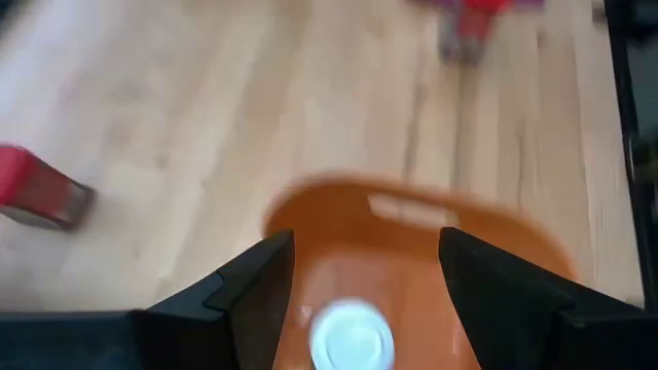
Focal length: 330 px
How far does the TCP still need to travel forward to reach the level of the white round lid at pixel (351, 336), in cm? Roughly 5.0 centimeters ahead of the tips.
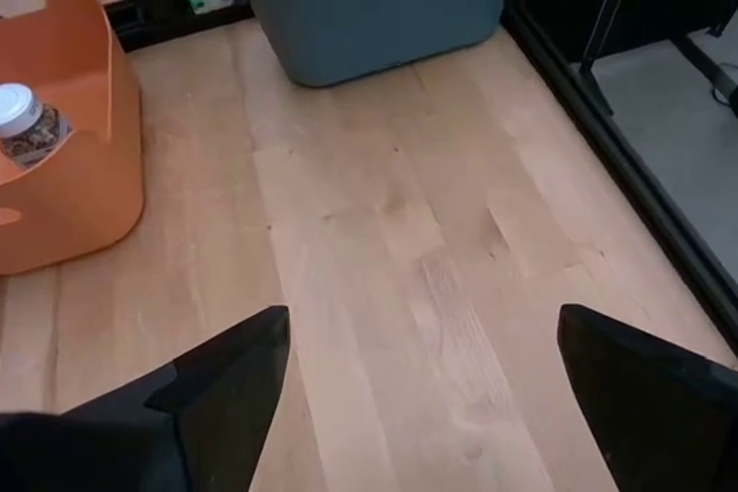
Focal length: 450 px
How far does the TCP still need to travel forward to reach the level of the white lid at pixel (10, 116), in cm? Roughly 24.3 centimeters ahead of the tips.
